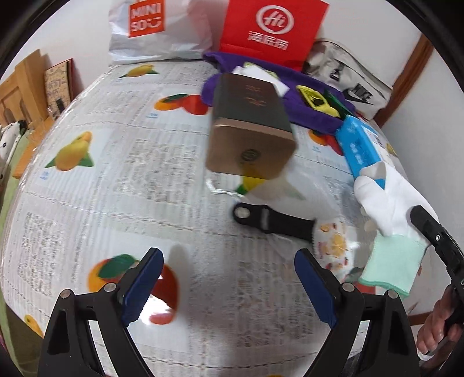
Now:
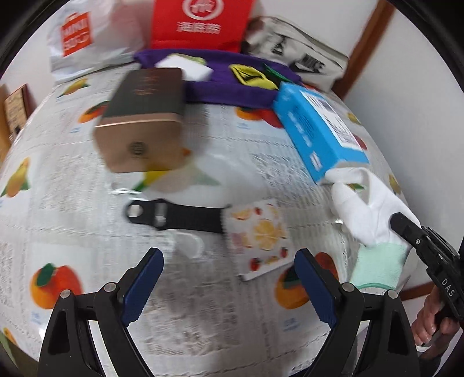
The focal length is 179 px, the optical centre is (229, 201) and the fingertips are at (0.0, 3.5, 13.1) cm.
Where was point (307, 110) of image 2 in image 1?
[367, 144]
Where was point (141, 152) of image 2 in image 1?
[251, 159]
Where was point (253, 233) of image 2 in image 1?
[331, 243]
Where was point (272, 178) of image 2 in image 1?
[338, 199]
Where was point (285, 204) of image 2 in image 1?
[347, 223]
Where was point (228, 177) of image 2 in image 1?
[311, 194]
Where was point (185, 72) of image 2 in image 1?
[277, 88]
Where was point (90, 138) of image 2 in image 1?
[173, 128]
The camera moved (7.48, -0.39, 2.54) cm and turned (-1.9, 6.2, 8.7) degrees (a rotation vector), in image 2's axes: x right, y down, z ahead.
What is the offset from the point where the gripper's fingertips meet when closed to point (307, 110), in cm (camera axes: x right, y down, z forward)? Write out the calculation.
Match in image 1: (367, 144)
Lens distortion: too large to triangulate
Estimated depth ≈ 19.7 cm
Right of the camera ≈ 10.3 cm
Down from the camera ≈ -12.0 cm
From the fingertips = (right, down, depth) - fingertips = (10.3, -12.0, 19.7) - (0.0, 3.5, 13.1) = (10.3, -15.5, 6.6) cm
Between the fingers? no
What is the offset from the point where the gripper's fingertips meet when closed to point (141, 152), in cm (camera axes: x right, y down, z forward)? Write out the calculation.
Match in image 1: (251, 159)
Lens distortion: too large to triangulate
Estimated depth ≈ 14.2 cm
Right of the camera ≈ -7.8 cm
Down from the camera ≈ -4.4 cm
From the fingertips = (right, down, depth) - fingertips = (-7.8, -4.4, 14.2) - (0.0, 3.5, 13.1) = (-7.8, -7.9, 1.1) cm
Between the fingers? no
